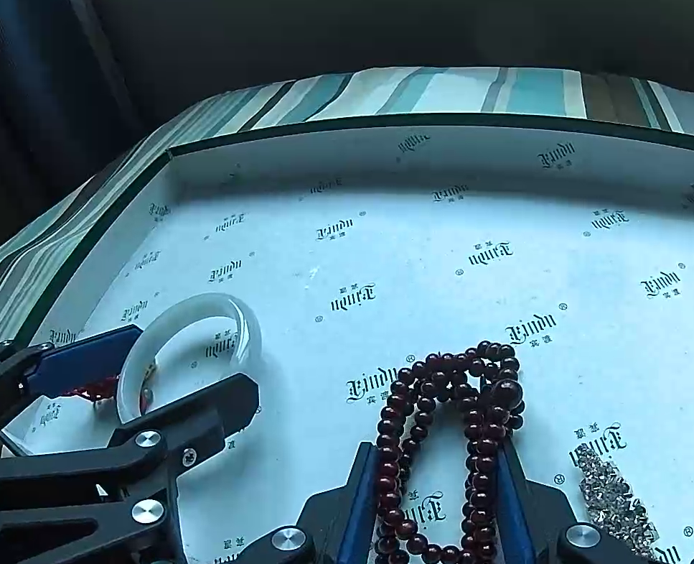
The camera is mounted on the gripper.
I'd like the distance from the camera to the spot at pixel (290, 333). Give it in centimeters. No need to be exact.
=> 18 cm
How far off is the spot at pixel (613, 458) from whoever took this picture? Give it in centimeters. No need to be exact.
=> 10 cm
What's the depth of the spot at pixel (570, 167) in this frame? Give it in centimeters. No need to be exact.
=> 19 cm
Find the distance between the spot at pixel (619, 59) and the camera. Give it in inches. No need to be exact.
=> 19 in
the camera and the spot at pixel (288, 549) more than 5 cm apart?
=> yes
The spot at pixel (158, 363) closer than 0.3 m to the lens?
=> yes
